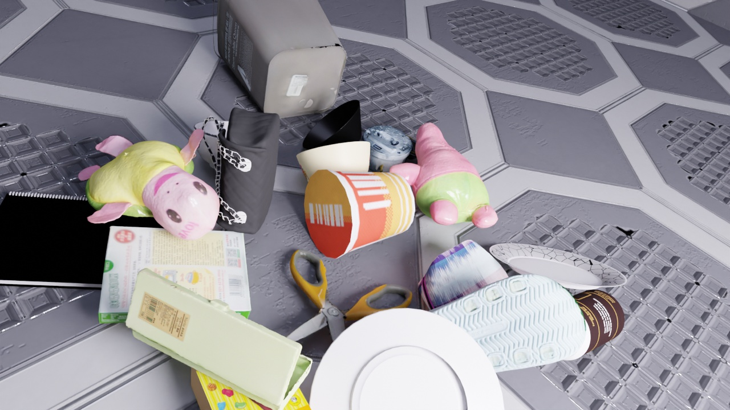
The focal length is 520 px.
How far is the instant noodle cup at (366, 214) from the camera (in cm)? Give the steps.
Opposite edges: (304, 213), (415, 213)
Physical span ≈ 16.0 cm
Span in pixels = 415 − 304 = 111 px
Depth = focal length × physical span / span in pixels = 520 × 16.0 / 111 = 75.0 cm
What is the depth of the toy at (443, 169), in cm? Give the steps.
Opposite edges: (416, 136), (496, 222)
Physical span ≈ 19.3 cm
Span in pixels = √((496 − 416)² + (222 − 136)²) = 117 px
Depth = focal length × physical span / span in pixels = 520 × 19.3 / 117 = 85.8 cm
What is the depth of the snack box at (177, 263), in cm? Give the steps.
Opposite edges: (102, 275), (247, 275)
Physical span ≈ 18.1 cm
Span in pixels = 247 − 102 = 145 px
Depth = focal length × physical span / span in pixels = 520 × 18.1 / 145 = 64.9 cm
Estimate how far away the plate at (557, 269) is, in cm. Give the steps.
Opposite edges: (491, 245), (622, 285)
Physical span ≈ 19.8 cm
Span in pixels = √((622 − 491)² + (285 − 245)²) = 137 px
Depth = focal length × physical span / span in pixels = 520 × 19.8 / 137 = 75.2 cm
